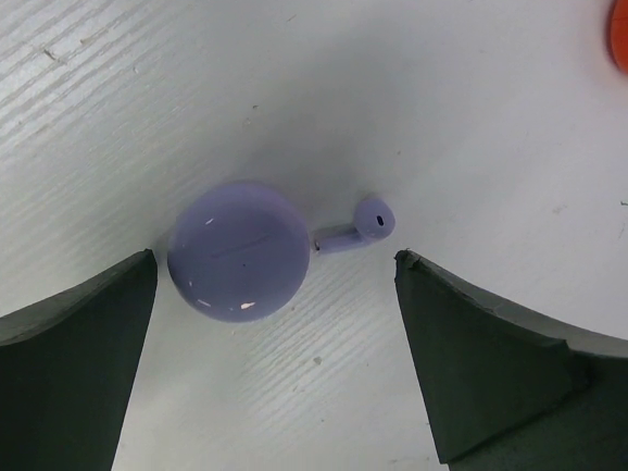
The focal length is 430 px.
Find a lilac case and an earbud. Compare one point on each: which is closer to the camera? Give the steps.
Lilac case: at (240, 265), depth: about 13.8 cm
Earbud: at (359, 226), depth: about 15.9 cm
Comparison: 13.8 < 15.9
Closer: lilac case
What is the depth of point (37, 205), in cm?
14.0
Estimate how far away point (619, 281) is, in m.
0.204
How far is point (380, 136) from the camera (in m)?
0.160
